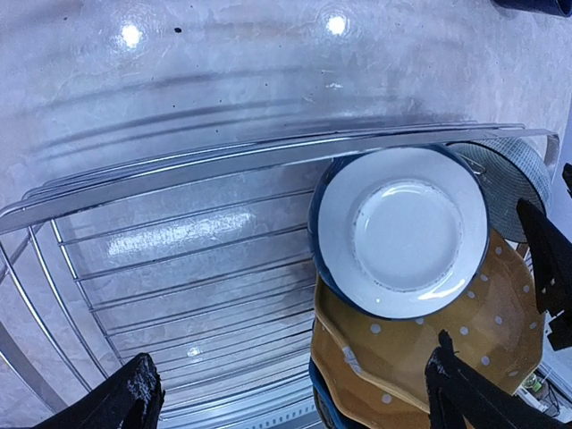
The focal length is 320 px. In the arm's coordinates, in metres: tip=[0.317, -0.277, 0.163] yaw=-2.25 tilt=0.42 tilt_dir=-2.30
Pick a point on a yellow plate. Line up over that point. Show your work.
Yellow plate: pixel (493, 322)
Where the gripper would land: (200, 197)
Offset right in the image ≈ 0.172 m
Offset up in the image ≈ -0.077 m
Image right, in the arm's axes = (cos(yaw), sin(yaw)) = (cos(-2.25), sin(-2.25)) = (-0.628, -0.778)
Image up, in the arm's axes = (-sin(yaw), cos(yaw)) = (0.778, -0.628)
Move = offset right × image right + offset up × image up = 0.172 × (-0.628, -0.778) + (-0.077) × (0.778, -0.628) = (-0.168, -0.085) m
Target = tip + move = (0.317, -0.277) + (-0.168, -0.085) = (0.149, -0.362) m
Length of the move = √((-0.168)² + (-0.085)²) = 0.188 m
Lined up before the move (within 0.02 m)? 0.188 ≥ 0.02, so no
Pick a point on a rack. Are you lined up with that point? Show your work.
Rack: pixel (181, 250)
Where the gripper would land: (200, 197)
Offset right in the image ≈ -0.021 m
Offset up in the image ≈ -0.040 m
Image right, in the arm's axes = (cos(yaw), sin(yaw)) = (cos(-2.25), sin(-2.25)) = (-0.628, -0.778)
Image up, in the arm's axes = (-sin(yaw), cos(yaw)) = (0.778, -0.628)
Move = offset right × image right + offset up × image up = -0.021 × (-0.628, -0.778) + (-0.040) × (0.778, -0.628) = (-0.018, 0.041) m
Target = tip + move = (0.317, -0.277) + (-0.018, 0.041) = (0.299, -0.236) m
Length of the move = √((-0.018)² + 0.041²) = 0.045 m
Lined up (within 0.02 m)? 0.045 ≥ 0.02, so no
